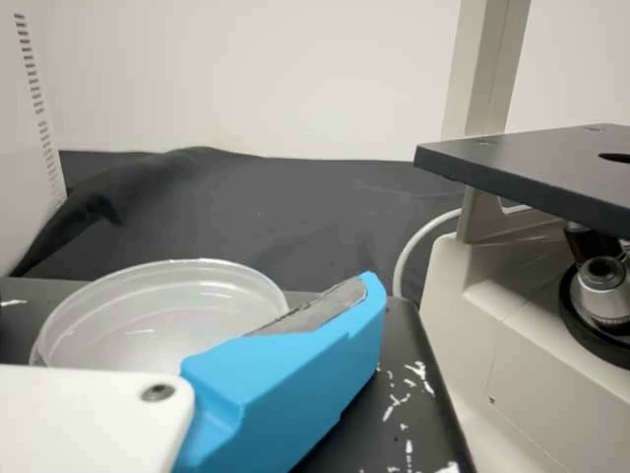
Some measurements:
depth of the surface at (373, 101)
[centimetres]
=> 109.1 cm.
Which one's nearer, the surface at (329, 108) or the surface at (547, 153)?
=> The surface at (547, 153).
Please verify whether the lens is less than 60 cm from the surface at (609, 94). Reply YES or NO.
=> NO.
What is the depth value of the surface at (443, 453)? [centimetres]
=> 14.1 cm.
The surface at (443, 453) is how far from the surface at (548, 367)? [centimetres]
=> 12.5 cm.
